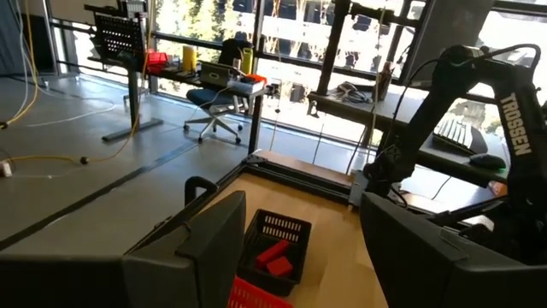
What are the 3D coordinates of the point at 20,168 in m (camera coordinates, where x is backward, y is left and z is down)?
(-2.178, 2.033, 0.091)

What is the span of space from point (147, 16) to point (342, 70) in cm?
200.9

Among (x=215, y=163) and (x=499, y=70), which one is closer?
(x=499, y=70)

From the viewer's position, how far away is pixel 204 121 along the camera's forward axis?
335.7 centimetres

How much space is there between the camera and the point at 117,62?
2.372 metres

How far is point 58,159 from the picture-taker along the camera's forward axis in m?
2.377

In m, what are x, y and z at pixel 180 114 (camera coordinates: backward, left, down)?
(-3.812, 1.316, -0.586)

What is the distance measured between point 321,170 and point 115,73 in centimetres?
426.5

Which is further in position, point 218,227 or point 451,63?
point 451,63

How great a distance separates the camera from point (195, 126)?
11.555 ft

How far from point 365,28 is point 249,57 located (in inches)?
51.96

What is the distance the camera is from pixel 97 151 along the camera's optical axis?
2.577 metres

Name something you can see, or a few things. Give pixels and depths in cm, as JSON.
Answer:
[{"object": "black basket", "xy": [273, 248], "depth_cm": 50.8}]

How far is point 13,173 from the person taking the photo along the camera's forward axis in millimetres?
2107

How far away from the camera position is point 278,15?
10.626ft

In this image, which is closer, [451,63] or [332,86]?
[451,63]

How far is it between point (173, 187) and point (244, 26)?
2.214 m

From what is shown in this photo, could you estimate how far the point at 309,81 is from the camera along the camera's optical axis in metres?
3.332
